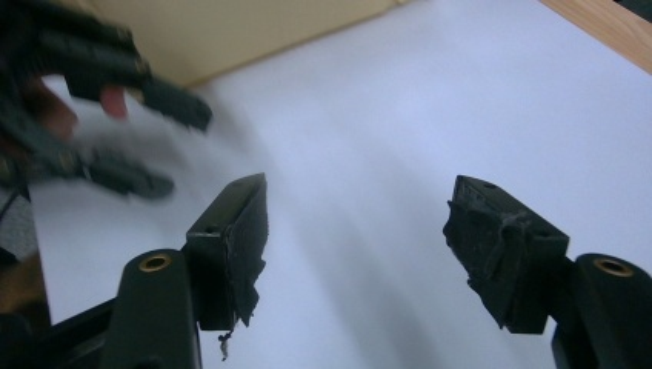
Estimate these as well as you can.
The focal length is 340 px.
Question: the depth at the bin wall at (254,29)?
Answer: 0.291 m

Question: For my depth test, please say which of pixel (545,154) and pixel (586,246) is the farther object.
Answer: pixel (545,154)

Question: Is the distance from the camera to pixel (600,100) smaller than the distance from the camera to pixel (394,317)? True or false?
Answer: false

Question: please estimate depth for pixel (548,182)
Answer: 0.250 m

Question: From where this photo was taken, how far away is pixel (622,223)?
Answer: 0.233 m

